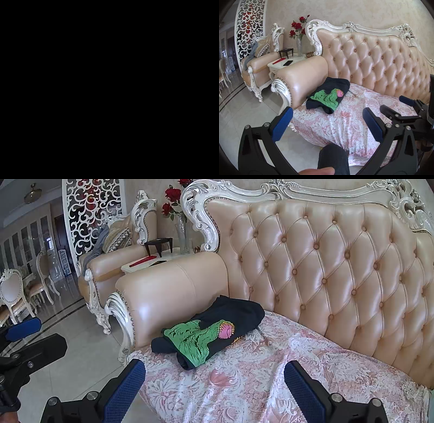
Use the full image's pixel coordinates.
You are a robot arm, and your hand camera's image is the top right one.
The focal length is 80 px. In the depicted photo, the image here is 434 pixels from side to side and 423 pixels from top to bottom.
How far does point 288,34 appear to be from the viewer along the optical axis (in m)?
0.979

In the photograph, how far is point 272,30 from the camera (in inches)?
37.71

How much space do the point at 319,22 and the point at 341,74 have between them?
56.7 centimetres

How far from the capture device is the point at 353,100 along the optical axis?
535mm

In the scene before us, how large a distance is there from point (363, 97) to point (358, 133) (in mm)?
284

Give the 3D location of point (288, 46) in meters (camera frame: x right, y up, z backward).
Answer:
(-0.576, 0.581, -1.056)

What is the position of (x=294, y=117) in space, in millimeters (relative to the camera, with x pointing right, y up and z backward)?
(-188, -187, -425)

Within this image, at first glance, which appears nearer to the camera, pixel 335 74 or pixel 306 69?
pixel 306 69

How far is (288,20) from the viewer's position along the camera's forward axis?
2.851ft

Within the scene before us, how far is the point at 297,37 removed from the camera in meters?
0.848

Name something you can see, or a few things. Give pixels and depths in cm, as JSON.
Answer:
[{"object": "side table", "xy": [277, 65], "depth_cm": 79.0}, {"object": "padded armrest", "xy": [305, 75], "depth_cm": 53.3}, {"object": "armchair", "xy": [259, 67], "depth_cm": 76.4}, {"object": "black T-shirt", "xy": [329, 94], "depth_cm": 51.5}]

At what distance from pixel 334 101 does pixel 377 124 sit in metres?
0.391

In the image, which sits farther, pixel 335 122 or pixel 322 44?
pixel 322 44

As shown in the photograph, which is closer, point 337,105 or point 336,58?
point 337,105

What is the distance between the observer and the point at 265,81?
3.082 feet

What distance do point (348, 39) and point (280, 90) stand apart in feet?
2.279

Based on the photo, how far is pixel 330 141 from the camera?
12.57 inches

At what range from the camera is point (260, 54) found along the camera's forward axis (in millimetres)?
878
